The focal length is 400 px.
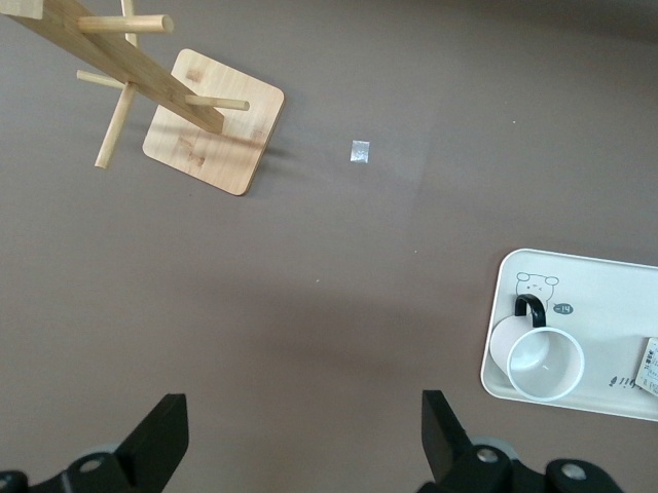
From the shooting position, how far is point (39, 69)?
1.857ft

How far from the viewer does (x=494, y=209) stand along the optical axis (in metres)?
0.56

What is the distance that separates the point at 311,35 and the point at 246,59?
9.6cm

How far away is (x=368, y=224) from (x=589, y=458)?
0.47 m

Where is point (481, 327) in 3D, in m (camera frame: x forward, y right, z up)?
(0.570, 0.214, -0.109)

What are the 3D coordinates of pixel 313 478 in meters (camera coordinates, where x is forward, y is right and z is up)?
(0.598, -0.029, -0.343)

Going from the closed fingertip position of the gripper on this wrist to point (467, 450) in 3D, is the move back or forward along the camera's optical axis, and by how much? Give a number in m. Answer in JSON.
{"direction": "back", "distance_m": 0.055}

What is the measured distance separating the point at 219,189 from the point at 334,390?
13.28 inches

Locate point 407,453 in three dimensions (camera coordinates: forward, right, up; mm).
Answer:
(588, 112, -301)

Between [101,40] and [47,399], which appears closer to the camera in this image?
[101,40]

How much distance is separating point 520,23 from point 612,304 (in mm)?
411

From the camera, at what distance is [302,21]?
0.55 meters

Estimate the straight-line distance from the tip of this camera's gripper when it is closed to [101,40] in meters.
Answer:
0.28

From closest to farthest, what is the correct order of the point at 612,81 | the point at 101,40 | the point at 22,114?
1. the point at 101,40
2. the point at 612,81
3. the point at 22,114

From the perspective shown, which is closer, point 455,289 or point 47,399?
point 455,289

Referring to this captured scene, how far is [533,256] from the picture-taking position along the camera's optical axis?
1.830 ft

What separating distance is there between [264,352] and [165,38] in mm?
470

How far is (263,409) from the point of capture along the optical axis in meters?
0.59

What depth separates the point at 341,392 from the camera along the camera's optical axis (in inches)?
23.04

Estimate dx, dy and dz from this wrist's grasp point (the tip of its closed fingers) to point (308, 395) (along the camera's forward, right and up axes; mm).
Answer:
(423, -24, -152)

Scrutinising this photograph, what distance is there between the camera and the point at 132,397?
60.0 cm

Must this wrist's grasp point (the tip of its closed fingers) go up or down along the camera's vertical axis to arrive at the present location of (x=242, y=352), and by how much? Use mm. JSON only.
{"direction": "down", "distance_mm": 88}

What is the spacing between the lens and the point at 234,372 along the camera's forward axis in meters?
0.59

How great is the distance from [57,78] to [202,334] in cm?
42.3

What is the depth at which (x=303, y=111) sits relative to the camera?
0.56m

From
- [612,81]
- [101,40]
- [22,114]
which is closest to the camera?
[101,40]

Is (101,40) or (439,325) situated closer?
(101,40)
